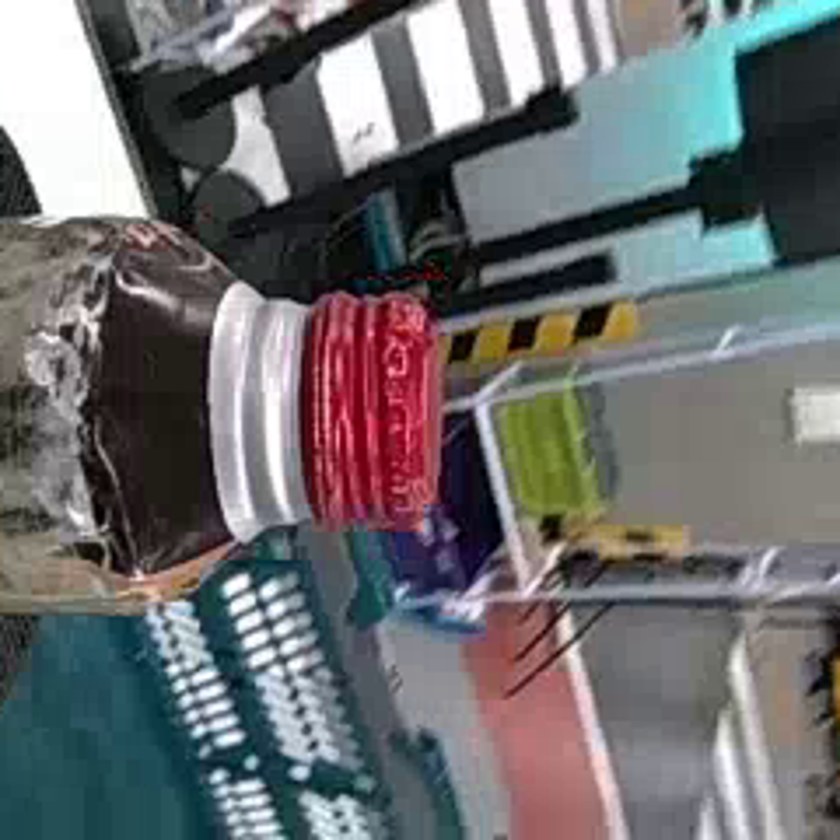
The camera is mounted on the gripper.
If the robot picked up the red cap at <372, 393>, would it need to carry it left or right to reach the red-capped bottle at <19, 411>?

left

Is the width of the red cap at <372, 393> under 0.99 centimeters?

No

